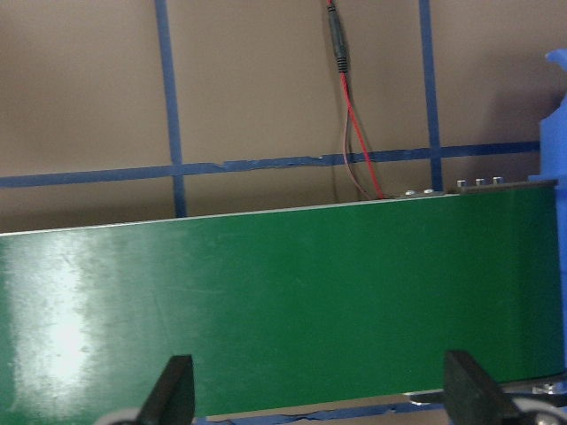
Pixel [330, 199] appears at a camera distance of 0.373 m.
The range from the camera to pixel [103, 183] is 0.363 m.
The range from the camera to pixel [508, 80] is 0.375 m.
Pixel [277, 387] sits 0.303 m from the camera.
